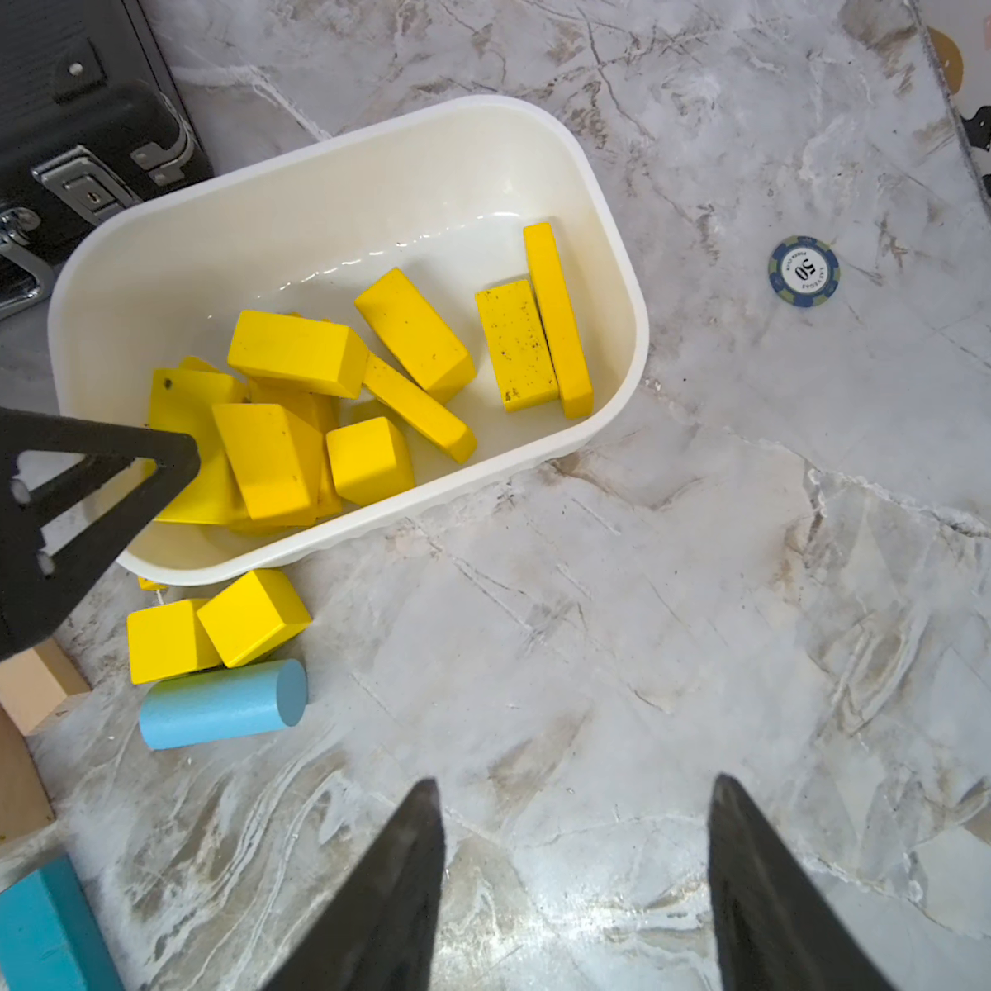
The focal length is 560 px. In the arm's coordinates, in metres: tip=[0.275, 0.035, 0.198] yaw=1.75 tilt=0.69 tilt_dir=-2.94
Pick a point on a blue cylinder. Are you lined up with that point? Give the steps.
Blue cylinder: pixel (220, 704)
Going straight down, the gripper lands at: (585, 691)
Gap right in the image ≈ -0.162 m
Gap up in the image ≈ -0.003 m
Image right, in the arm's axes = (cos(yaw), sin(yaw)) = (cos(1.75), sin(1.75)) = (-0.178, 0.984)
Image up, in the arm's axes = (-sin(yaw), cos(yaw)) = (-0.984, -0.178)
Move = gap right · image right + gap up · image up = -0.162 · (-0.178, 0.984) + (-0.003) · (-0.984, -0.178) = (0.032, -0.159) m
Target = tip + move = (0.275, 0.035) + (0.032, -0.159) = (0.307, -0.124) m
Length of the move = √(0.032² + (-0.159)²) = 0.162 m
Lined up (within 0.02 m)? 0.162 ≥ 0.02, so no
